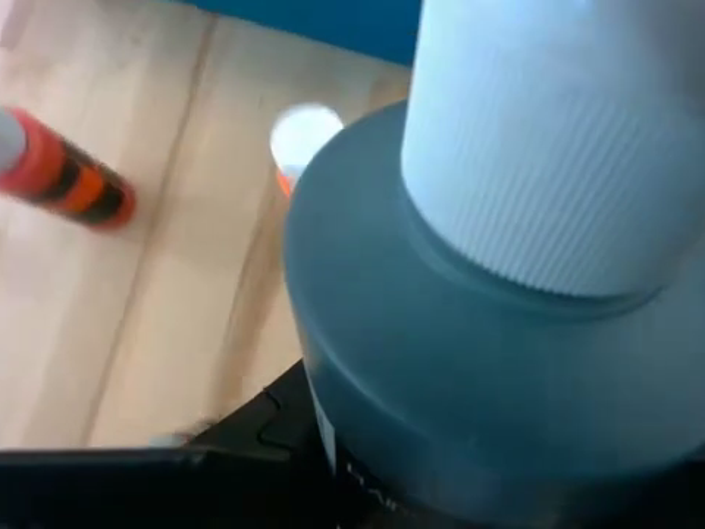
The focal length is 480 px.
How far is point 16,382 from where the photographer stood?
25.8 cm

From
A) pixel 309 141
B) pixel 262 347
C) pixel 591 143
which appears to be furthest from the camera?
pixel 262 347

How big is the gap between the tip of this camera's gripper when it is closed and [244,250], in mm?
174

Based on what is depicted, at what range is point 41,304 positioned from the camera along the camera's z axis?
26.4 centimetres

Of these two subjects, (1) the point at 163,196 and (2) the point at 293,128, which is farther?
(1) the point at 163,196

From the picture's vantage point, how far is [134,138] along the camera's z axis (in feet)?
0.91

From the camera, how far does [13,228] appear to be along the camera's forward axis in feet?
0.90

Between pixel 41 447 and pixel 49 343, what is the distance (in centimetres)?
5.3

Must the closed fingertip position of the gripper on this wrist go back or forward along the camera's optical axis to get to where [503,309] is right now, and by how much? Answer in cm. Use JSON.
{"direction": "back", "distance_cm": 5.5}

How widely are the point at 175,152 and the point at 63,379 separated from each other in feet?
0.44

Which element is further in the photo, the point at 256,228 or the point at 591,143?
the point at 256,228

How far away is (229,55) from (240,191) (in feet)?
0.27

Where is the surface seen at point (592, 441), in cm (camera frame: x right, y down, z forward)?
(2.5, 1.9, 4.8)

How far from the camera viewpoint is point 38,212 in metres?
0.27

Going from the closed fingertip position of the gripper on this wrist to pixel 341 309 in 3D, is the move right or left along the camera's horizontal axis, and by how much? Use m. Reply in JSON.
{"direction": "left", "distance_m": 0.019}

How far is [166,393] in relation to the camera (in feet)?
0.83

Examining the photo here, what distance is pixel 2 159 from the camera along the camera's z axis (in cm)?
18.7

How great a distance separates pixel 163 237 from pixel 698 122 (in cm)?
26.4

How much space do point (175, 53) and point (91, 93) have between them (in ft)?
0.17

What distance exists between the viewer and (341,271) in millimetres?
58

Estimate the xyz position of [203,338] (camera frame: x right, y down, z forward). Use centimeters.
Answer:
(-7.8, 3.9, 25.6)

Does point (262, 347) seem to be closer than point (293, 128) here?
No

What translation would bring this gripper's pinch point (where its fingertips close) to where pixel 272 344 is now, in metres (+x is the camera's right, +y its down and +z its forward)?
(-0.060, 0.022, 0.144)

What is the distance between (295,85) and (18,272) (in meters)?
0.18

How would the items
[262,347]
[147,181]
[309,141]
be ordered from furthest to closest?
[147,181] > [262,347] > [309,141]

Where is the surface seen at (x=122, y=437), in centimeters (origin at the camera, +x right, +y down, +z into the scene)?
(-11.7, 8.8, 25.0)

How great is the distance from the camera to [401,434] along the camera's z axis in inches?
2.00
